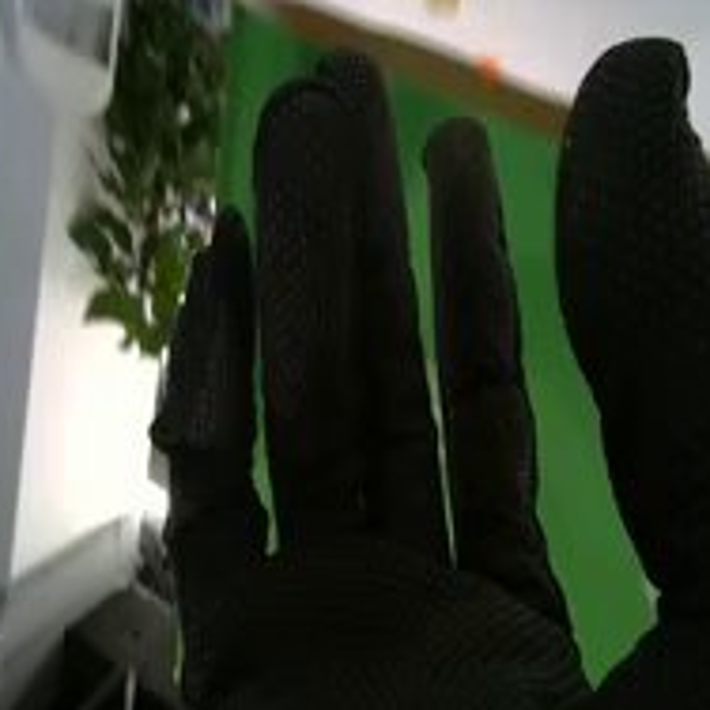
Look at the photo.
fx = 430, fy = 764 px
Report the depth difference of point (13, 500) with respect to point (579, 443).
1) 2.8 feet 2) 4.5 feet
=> 2)
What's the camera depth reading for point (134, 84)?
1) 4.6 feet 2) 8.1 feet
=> 2)
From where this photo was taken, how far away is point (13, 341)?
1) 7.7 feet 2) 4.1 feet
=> 1)
